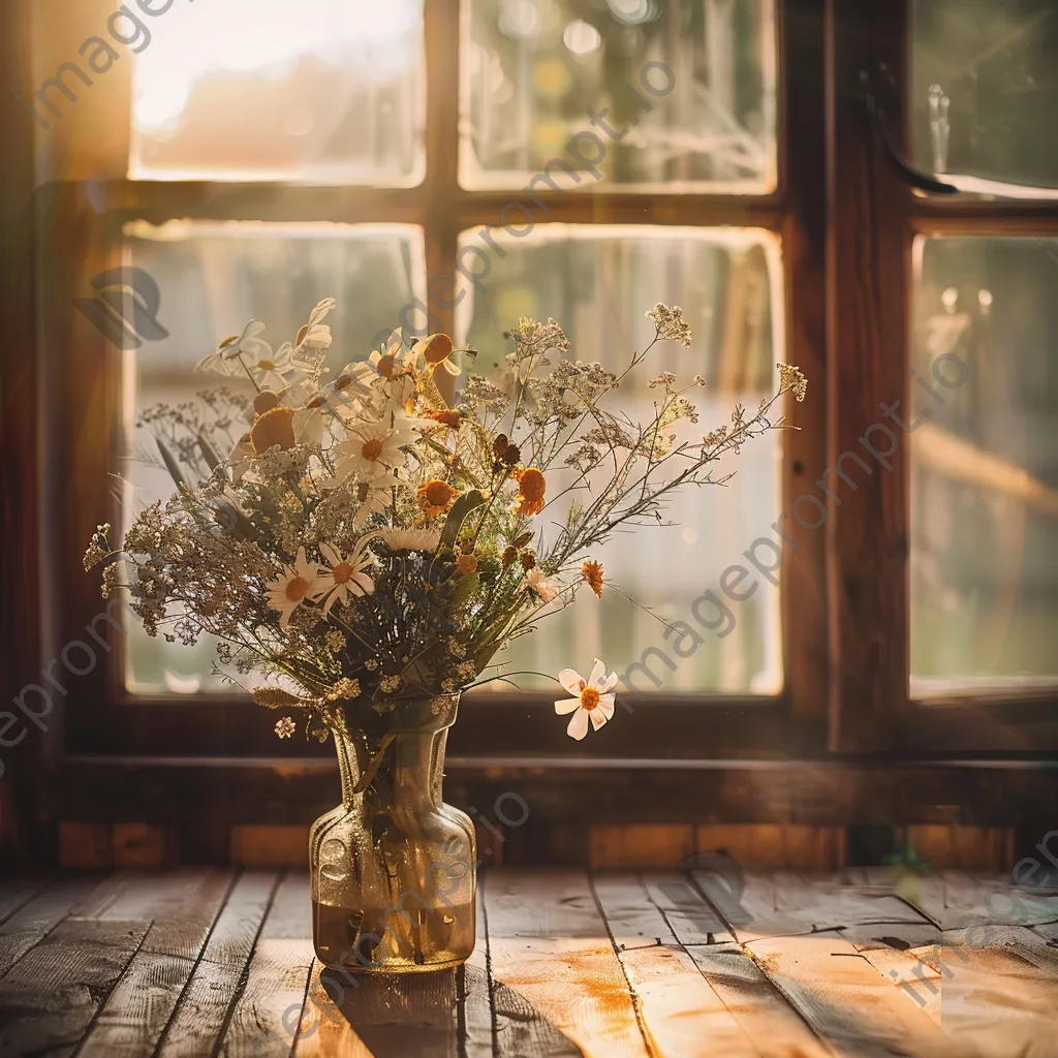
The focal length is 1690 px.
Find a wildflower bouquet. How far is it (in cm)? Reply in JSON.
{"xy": [403, 510], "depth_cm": 96.1}
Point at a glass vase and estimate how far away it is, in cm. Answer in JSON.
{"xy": [394, 849], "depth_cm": 96.4}
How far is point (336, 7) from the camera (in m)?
1.266
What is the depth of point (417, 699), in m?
0.955
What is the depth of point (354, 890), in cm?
96.9
